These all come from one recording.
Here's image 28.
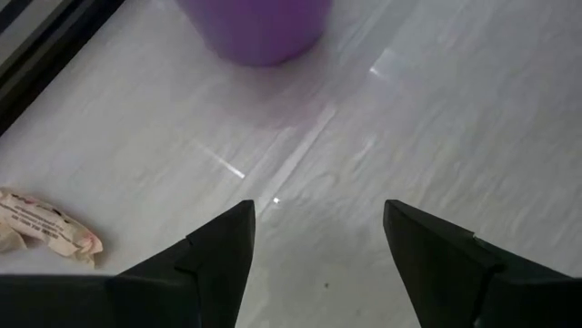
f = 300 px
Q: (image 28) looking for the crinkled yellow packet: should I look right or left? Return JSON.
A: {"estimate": "left"}
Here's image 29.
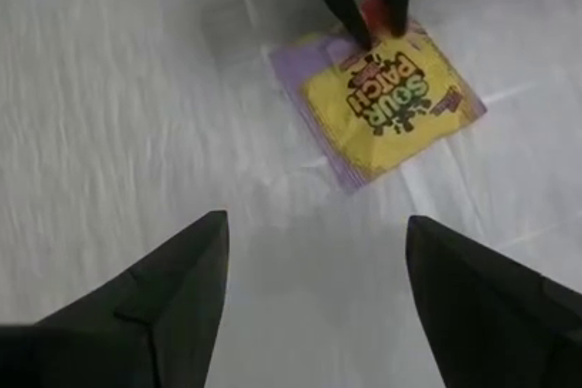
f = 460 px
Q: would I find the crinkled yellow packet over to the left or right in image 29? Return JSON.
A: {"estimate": "right"}
